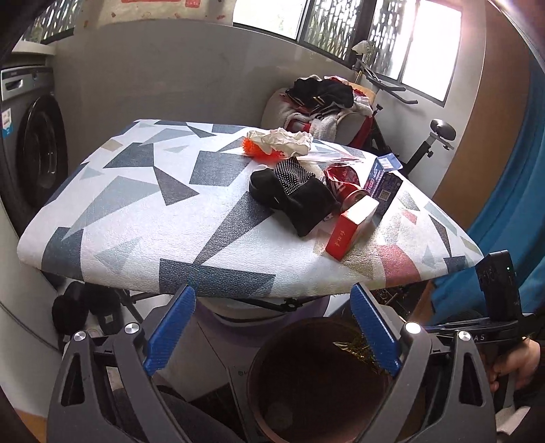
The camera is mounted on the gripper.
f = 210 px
Pixel (372, 384) or pixel (230, 98): which one is farther away from the camera? Format: JSON -> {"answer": "pixel (230, 98)"}
Which has more distance from the camera: pixel (257, 75) or pixel (383, 373)? Format: JSON -> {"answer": "pixel (257, 75)"}
Which is closer to the camera if you compare pixel (302, 109) and pixel (399, 275)? Format: JSON -> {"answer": "pixel (399, 275)"}
Give me the depth of pixel (418, 266). [metres] Format: JSON -> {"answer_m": 0.271}
